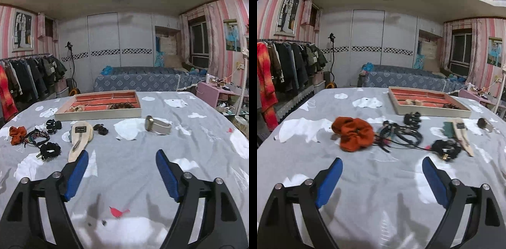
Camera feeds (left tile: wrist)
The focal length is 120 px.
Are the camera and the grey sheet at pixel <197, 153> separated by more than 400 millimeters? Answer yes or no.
no

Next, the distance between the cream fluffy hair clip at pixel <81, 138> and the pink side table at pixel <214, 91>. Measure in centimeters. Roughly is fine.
approx. 177 centimeters

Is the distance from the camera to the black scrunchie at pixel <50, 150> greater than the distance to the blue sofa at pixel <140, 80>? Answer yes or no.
no

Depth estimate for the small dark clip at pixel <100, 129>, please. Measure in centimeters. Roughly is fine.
approx. 32 centimeters

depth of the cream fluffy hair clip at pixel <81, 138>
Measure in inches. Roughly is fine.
approx. 11 inches

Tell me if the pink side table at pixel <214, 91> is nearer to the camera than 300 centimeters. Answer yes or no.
yes

